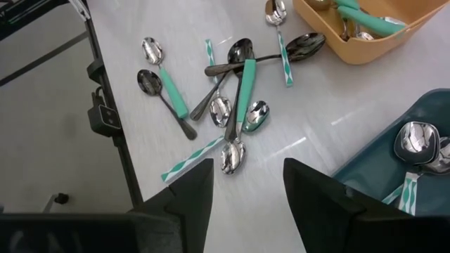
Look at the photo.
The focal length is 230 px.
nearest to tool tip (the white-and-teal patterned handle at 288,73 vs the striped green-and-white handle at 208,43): The white-and-teal patterned handle.
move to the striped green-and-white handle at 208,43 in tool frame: Left by 44 mm, then up by 54 mm, then forward by 362 mm.
